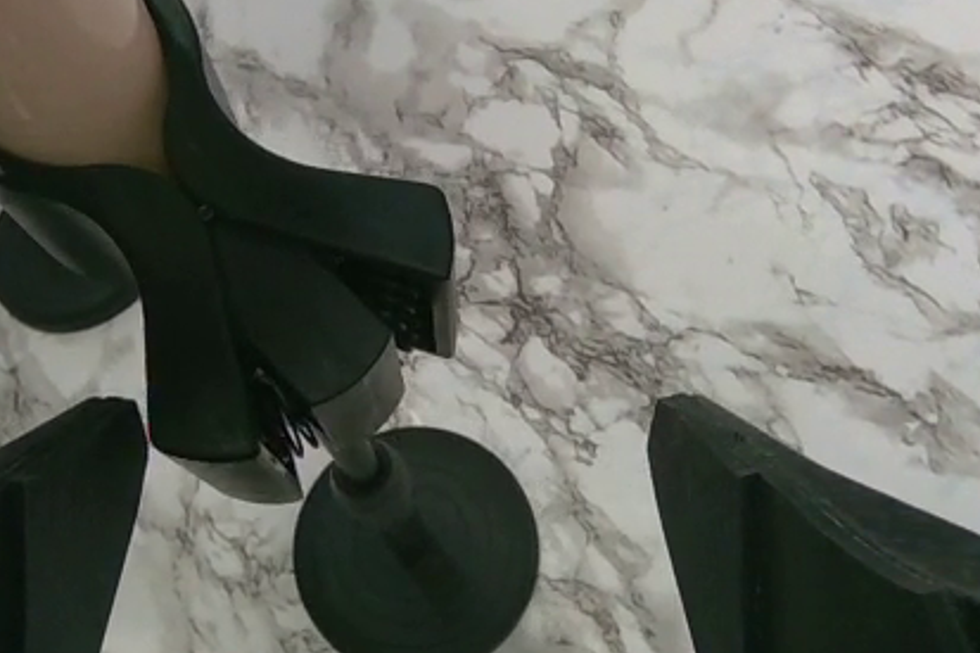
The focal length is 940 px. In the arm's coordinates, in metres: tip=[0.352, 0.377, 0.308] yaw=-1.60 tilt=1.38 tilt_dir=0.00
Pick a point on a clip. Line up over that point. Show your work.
Clip: at (259, 288)
Where the gripper would land: (395, 418)
Gap right in the picture: about -0.015 m
Gap up in the picture: about 0.011 m
Picture right, in the arm's axes = (cos(yaw), sin(yaw)) = (cos(-1.60), sin(-1.60)) = (-0.029, -1.000)
Picture up, in the arm's axes = (-sin(yaw), cos(yaw)) = (1.000, -0.029)
Move = gap right * picture right + gap up * picture up = -0.015 * (-0.029, -1.000) + 0.011 * (1.000, -0.029) = (0.011, 0.015) m
Goal = tip + move = (0.352, 0.377) + (0.011, 0.015) = (0.363, 0.392) m
Distance to move = sqrt(0.011^2 + 0.015^2) = 0.019 m
Lined up before moving (within 0.02 m)? 0.019 < 0.02, so yes
